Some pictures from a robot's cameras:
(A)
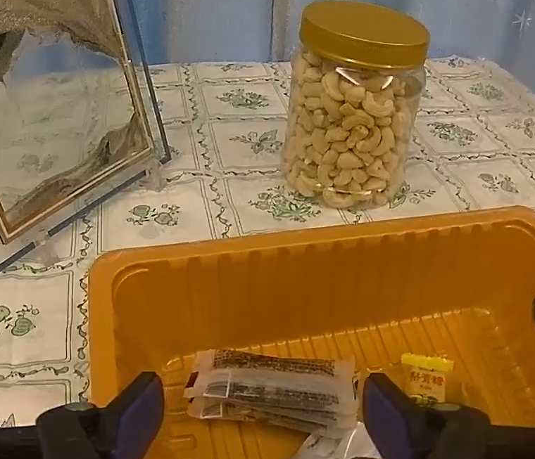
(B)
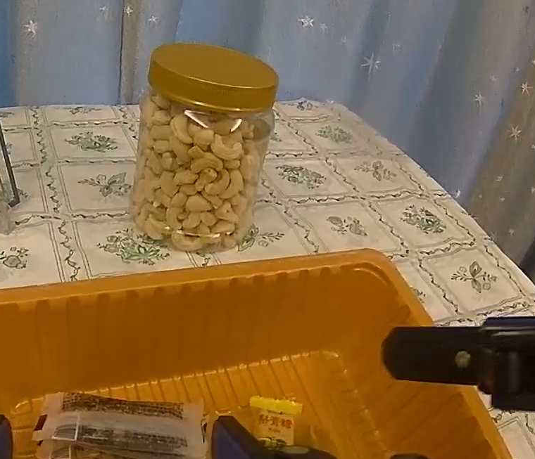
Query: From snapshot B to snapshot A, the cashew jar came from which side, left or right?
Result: left
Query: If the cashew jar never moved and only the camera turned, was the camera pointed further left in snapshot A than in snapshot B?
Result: yes
